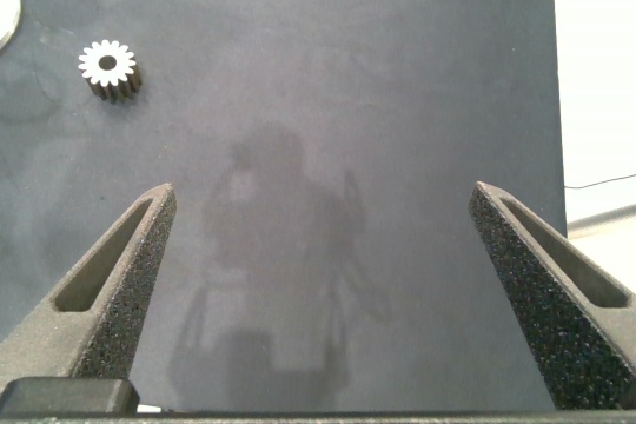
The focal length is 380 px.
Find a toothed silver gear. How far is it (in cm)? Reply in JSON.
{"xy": [108, 66], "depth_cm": 31.0}
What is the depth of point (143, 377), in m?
0.27
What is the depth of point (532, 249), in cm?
9.2
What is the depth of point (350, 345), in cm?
29.8
